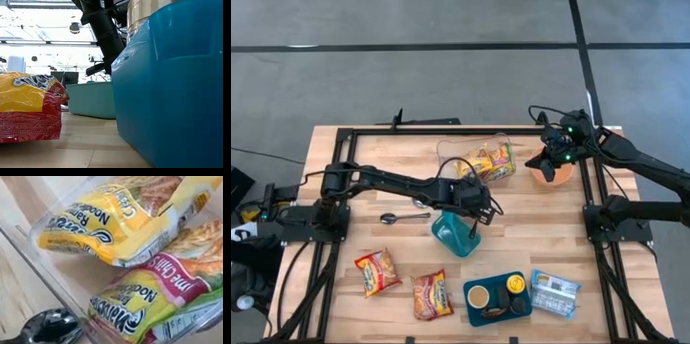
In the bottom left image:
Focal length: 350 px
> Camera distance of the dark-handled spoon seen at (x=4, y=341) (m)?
0.333 m
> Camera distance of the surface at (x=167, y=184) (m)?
0.272 m
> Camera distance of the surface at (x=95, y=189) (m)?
0.322 m
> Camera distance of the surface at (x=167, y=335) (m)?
0.195 m
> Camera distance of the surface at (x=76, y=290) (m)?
0.344 m
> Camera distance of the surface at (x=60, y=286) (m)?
0.352 m
